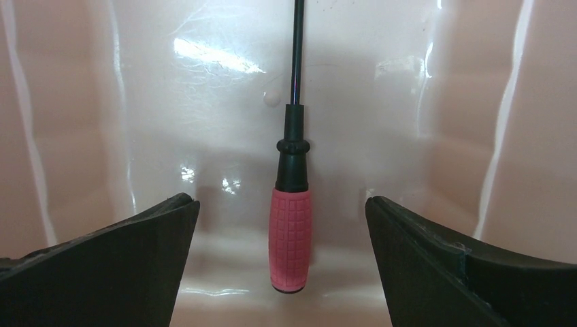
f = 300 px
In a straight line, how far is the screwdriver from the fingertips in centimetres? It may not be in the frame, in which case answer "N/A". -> ~1.9 cm
